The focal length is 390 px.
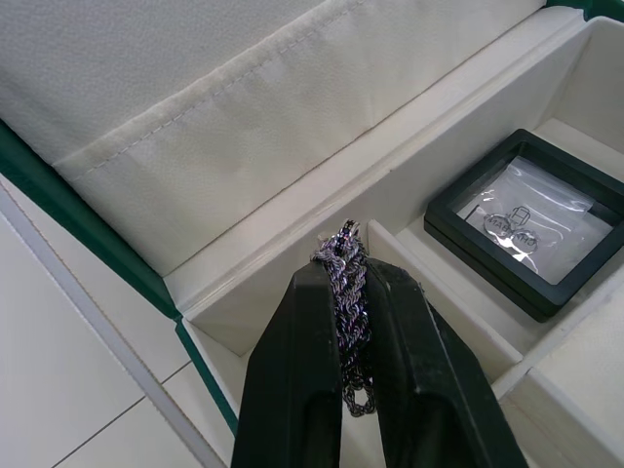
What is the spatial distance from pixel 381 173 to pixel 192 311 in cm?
8.8

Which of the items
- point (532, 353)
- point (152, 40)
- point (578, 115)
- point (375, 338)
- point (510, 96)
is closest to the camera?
point (375, 338)

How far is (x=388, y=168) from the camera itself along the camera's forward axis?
0.15 meters

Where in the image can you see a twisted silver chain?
(346, 323)

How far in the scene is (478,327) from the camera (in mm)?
137

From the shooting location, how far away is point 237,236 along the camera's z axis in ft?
0.50

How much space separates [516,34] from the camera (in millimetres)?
175

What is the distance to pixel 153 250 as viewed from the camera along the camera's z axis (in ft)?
0.44

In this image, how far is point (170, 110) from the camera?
0.382ft

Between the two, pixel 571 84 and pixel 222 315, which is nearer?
pixel 222 315

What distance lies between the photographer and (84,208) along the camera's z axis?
113mm

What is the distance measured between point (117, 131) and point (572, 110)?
8.54 inches

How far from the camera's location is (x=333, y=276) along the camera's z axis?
0.292ft

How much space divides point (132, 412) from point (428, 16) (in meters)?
0.22

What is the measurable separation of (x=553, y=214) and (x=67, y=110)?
19.5 cm

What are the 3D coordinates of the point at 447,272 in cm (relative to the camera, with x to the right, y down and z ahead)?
(6.5, 1.9, 18.4)

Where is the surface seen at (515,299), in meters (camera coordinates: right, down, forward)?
(0.089, 0.029, 0.166)

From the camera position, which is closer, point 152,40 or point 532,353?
point 152,40
